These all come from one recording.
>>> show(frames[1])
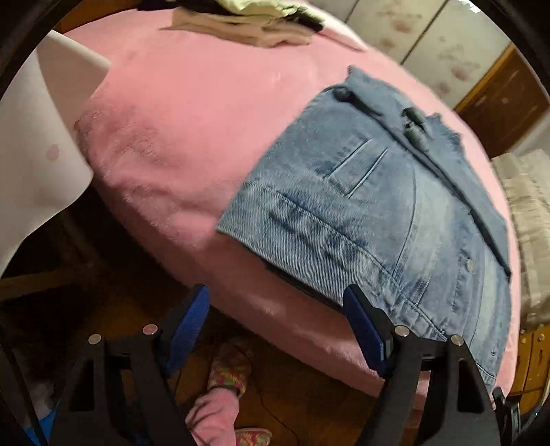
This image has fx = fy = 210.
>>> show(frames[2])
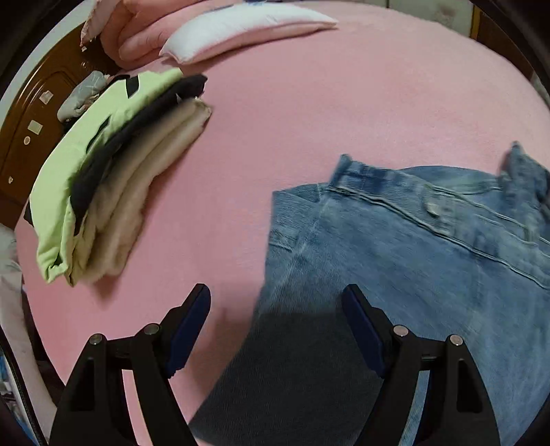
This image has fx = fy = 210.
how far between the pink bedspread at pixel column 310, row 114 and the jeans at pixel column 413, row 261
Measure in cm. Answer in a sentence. The direct distance between the pink bedspread at pixel column 310, row 114 and the jeans at pixel column 413, row 261 works out to 19.0 centimetres.
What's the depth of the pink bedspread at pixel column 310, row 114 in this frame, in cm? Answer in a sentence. The distance from the camera to the pink bedspread at pixel column 310, row 114 is 21.5 centimetres.
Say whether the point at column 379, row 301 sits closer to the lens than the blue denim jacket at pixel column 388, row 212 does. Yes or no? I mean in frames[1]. Yes
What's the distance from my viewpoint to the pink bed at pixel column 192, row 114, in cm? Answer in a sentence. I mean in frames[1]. Seen from the camera, the pink bed at pixel column 192, row 114 lies at a depth of 18.6 centimetres.
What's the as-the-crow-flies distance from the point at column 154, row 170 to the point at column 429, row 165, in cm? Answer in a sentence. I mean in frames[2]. The point at column 154, row 170 and the point at column 429, row 165 sit about 29.9 centimetres from each other.
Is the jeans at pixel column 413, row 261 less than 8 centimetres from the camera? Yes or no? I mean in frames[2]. No
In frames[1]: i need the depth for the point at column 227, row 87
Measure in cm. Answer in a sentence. Looking through the camera, the point at column 227, row 87 is about 21.2 centimetres away.
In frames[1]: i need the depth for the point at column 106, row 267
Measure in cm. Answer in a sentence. The scene depth at the point at column 106, row 267 is 55.7 centimetres.
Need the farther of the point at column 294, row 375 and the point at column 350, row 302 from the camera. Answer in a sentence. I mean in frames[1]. Between the point at column 294, row 375 and the point at column 350, row 302, the more distant from the lens is the point at column 294, row 375.
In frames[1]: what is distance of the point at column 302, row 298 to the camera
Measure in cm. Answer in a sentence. Relative to the camera, the point at column 302, row 298 sits at a depth of 16.7 centimetres.
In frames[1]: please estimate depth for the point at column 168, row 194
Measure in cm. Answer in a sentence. Relative to the camera, the point at column 168, row 194 sits at a depth of 17.1 centimetres.
